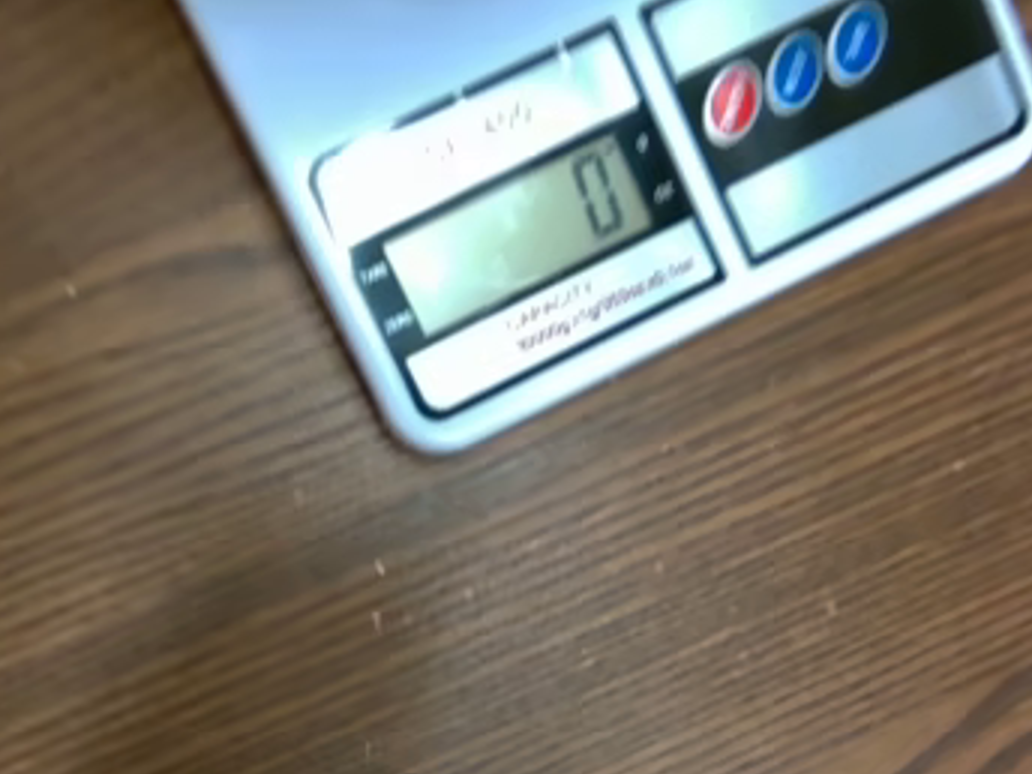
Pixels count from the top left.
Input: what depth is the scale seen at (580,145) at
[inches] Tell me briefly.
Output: The scale seen at (580,145) is at a depth of 7.5in.
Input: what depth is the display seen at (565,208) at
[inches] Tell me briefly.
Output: The display seen at (565,208) is at a depth of 7.5in.
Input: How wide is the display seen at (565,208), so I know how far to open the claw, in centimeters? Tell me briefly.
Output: The breadth of the display seen at (565,208) is about 2.1cm.
